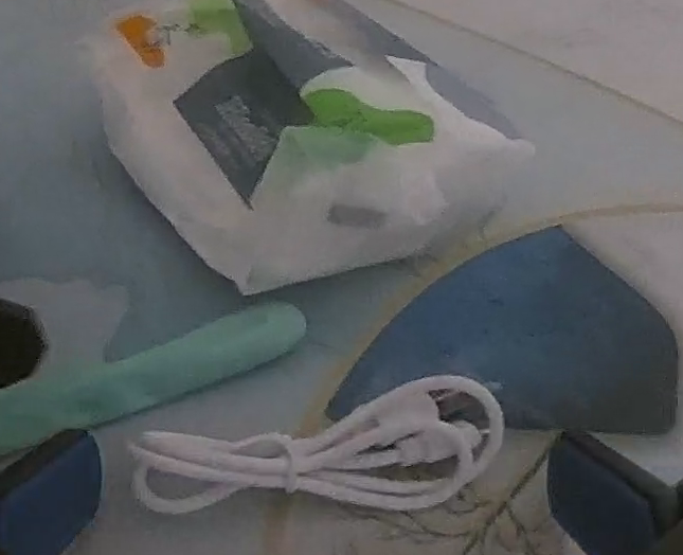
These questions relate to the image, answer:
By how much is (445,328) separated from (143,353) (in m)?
0.074

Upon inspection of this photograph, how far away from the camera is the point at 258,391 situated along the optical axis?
0.588 feet

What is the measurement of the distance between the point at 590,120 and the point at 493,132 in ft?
0.263

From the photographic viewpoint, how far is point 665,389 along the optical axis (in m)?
0.184

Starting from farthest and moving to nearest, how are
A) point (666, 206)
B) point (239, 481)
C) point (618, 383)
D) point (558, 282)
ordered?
1. point (666, 206)
2. point (558, 282)
3. point (618, 383)
4. point (239, 481)

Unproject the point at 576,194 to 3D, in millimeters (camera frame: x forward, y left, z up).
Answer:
(235, -72, 25)

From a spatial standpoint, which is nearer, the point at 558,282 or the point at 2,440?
the point at 2,440

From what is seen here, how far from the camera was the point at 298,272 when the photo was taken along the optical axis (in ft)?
0.605

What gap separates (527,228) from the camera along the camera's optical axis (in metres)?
0.222

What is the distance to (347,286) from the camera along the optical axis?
20.3cm

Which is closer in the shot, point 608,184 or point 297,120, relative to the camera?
point 297,120

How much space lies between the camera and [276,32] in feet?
0.661

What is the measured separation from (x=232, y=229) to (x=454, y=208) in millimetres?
56

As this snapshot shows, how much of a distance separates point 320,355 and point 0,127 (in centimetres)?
14.3

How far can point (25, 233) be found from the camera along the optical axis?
8.31 inches

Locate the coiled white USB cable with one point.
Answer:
(320, 454)

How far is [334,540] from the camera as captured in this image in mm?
154

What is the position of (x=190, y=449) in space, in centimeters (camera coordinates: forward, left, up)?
(15.8, 3.1, -3.5)
